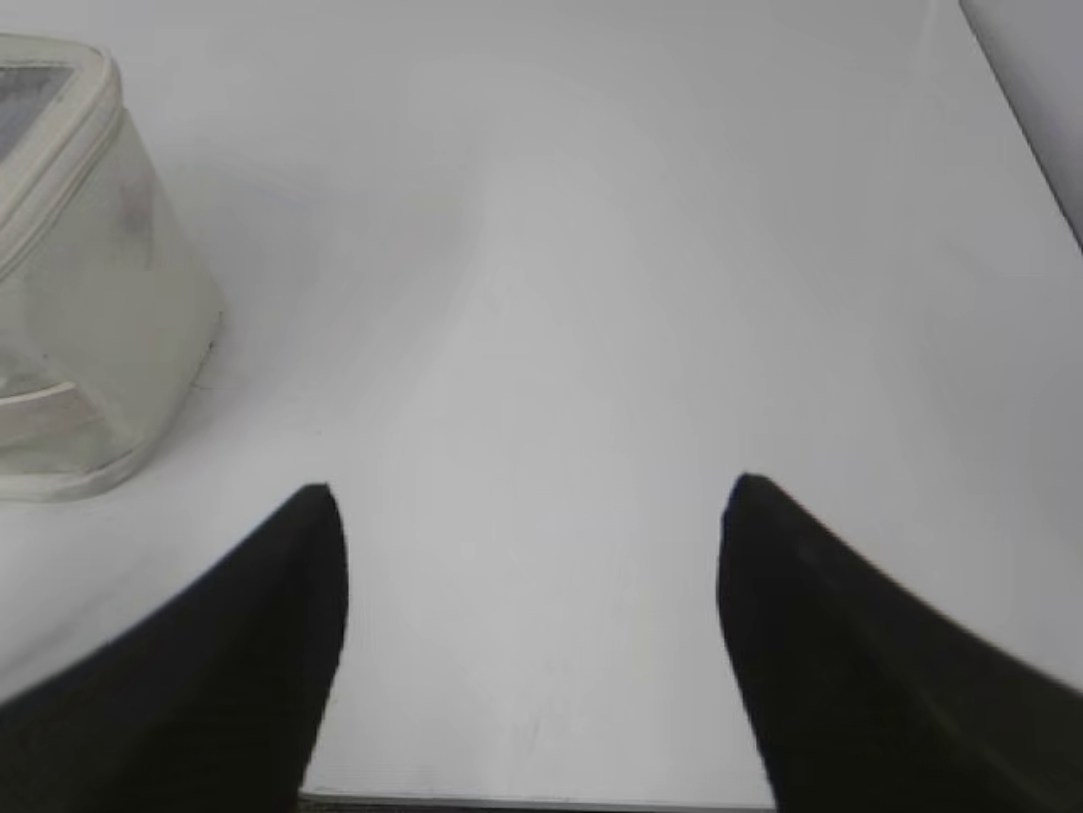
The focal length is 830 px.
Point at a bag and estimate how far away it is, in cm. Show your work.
Location: (85, 288)
Endpoints: (111, 60), (111, 486)
Span in the image = 486 - 60 = 426 px
Actual span ≈ 17.7 cm
Depth = focal length · actual span / span in the image = 830 · 17.7 / 426 = 34.5 cm
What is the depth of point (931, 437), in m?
0.391
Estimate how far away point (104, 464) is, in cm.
36.3
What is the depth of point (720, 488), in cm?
37.4
